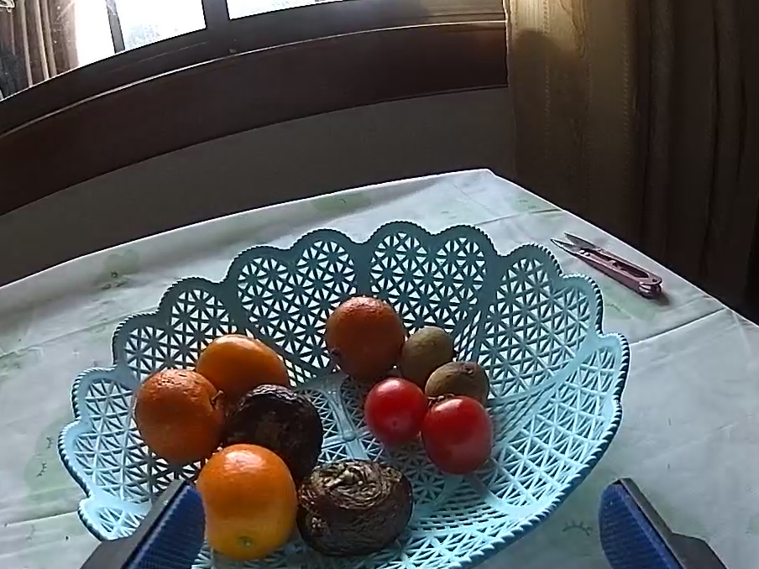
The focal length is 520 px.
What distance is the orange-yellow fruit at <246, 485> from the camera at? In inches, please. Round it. Close to 6 inches.
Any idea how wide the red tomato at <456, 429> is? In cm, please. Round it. It measures about 3 centimetres.
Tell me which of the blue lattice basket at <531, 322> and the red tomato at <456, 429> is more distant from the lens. Probably the blue lattice basket.
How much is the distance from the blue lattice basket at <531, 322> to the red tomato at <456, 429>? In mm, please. Around 69 millimetres.
